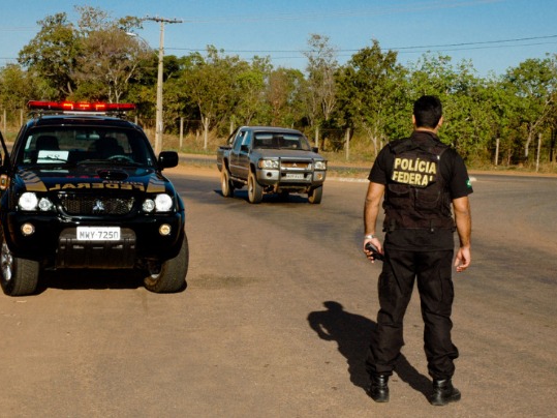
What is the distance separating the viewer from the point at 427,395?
17.8 feet

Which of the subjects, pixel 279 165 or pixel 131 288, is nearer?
pixel 131 288

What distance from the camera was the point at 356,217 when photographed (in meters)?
18.0

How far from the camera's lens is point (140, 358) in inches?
244

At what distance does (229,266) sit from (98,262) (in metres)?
3.07

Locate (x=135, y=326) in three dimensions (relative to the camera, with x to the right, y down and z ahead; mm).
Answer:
(-1216, 1000, 7269)

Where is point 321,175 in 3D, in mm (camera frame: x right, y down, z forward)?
(1037, -803, 20506)

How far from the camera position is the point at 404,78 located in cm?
3921

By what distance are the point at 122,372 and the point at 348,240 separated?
8.49 metres

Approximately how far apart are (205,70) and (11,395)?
53.8m

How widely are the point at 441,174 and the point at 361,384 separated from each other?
1.51 m

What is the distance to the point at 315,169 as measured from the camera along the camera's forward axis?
66.9ft

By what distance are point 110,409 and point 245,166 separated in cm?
1638

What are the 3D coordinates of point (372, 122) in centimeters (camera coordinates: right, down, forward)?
(510, -468, 4663)

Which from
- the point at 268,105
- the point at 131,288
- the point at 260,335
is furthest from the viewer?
the point at 268,105

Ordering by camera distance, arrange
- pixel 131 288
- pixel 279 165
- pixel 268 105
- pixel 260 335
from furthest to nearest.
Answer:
1. pixel 268 105
2. pixel 279 165
3. pixel 131 288
4. pixel 260 335

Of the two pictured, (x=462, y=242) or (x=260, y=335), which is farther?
(x=260, y=335)

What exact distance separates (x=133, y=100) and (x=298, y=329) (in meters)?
57.5

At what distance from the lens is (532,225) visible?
1764 cm

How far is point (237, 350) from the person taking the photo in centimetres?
651

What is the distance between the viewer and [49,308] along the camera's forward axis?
7904 mm

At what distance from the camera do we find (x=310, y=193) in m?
21.2

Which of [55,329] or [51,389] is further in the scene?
[55,329]
